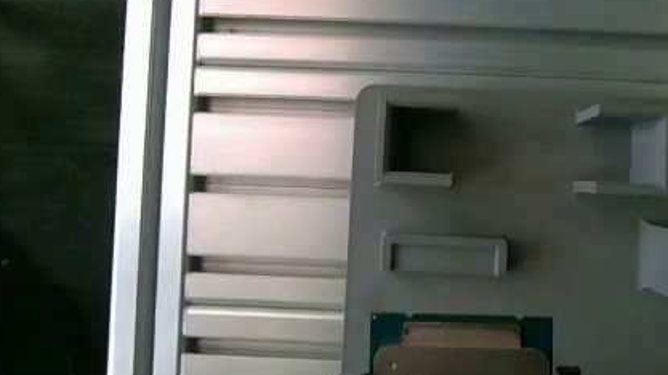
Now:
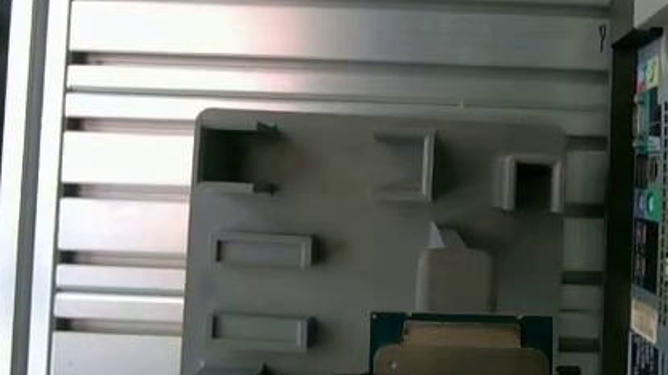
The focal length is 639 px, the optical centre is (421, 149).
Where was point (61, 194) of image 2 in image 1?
[190, 188]
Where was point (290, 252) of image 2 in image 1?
[480, 257]
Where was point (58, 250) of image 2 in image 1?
[187, 255]
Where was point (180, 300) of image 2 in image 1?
[338, 316]
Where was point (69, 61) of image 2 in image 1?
[199, 29]
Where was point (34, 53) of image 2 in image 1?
[156, 20]
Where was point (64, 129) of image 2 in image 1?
[194, 109]
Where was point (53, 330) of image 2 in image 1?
[182, 352]
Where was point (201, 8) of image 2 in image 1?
out of view
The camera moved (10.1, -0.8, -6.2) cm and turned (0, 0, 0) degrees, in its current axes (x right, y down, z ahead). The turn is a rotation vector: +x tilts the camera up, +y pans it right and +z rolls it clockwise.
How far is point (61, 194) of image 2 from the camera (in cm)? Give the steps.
In image 1: (190, 188)
Lens distortion: small
Corrected for the turn = (190, 188) rotated by (0, 0, 0) degrees = (190, 188)
Shift in x = 190 - 61 = 129 px
Pixels from centre = 190 - 421 = -231 px
Depth = (focal length * move right - pixels from centre * move ahead) / shift = (639 * 10.1 - (-231) * (-6.2)) / 129 = (6453.9 - 1432.2) / 129 = 5021.7 / 129 = 38.9 cm
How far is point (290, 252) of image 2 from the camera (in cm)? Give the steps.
In image 1: (480, 257)
Lens distortion: small
Corrected for the turn = (480, 257) rotated by (0, 0, 0) degrees = (480, 257)
Shift in x = 480 - 290 = 190 px
Pixels from centre = 480 - 421 = 59 px
Depth = (focal length * move right - pixels from centre * move ahead) / shift = (639 * 10.1 - 59 * (-6.2)) / 190 = (6453.9 - (-365.8)) / 190 = 6819.7 / 190 = 35.9 cm
